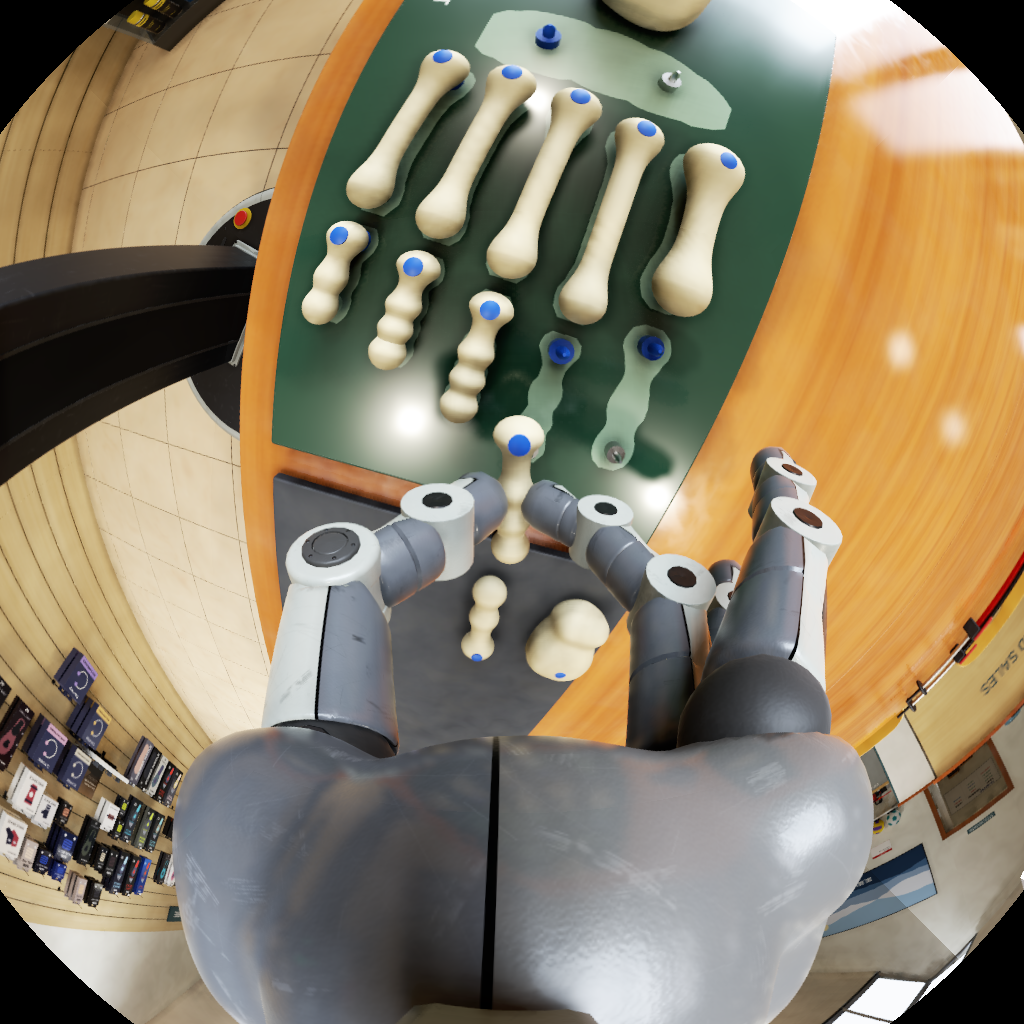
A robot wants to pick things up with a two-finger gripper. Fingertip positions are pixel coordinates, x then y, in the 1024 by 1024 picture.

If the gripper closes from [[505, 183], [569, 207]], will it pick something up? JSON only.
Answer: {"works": true}

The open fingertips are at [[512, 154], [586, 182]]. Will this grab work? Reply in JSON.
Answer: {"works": true}

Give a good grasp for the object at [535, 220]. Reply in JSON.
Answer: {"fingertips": [[503, 175], [578, 199]]}

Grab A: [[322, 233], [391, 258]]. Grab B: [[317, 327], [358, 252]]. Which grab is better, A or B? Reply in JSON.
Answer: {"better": "A", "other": "finger_hits_object"}

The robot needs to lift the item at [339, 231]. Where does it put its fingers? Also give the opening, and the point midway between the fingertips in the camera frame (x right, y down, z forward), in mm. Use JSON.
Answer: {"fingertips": [[311, 264], [375, 285]], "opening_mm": 37, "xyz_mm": [-79, -111, 143]}

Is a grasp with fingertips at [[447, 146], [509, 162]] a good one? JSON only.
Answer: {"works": true}

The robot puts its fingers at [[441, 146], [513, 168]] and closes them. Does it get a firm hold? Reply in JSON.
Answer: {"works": true}

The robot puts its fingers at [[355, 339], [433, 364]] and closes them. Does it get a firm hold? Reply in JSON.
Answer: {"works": true}

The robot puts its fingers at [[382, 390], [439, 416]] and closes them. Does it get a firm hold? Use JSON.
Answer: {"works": false, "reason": "misses"}

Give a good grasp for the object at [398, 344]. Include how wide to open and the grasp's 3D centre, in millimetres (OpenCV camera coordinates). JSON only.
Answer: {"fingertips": [[372, 299], [445, 321]], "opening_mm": 37, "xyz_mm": [-48, -92, 154]}

